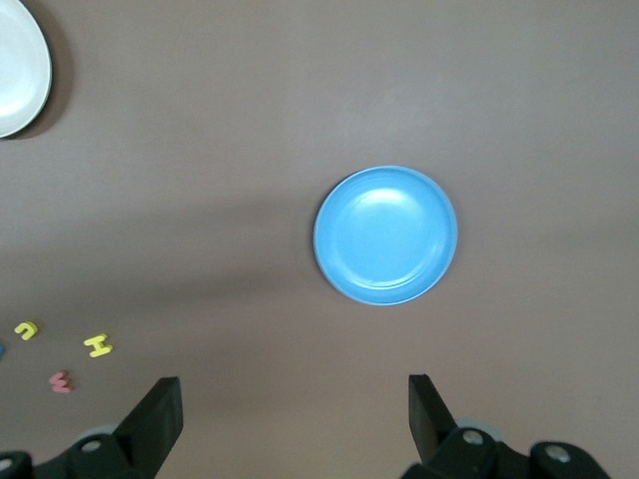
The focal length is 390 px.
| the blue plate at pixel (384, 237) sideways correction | Right 10.6 cm |
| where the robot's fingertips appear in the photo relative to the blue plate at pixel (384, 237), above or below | Below |
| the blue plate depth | 55.9 cm |
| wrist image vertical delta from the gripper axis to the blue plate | Up 2.0 cm |
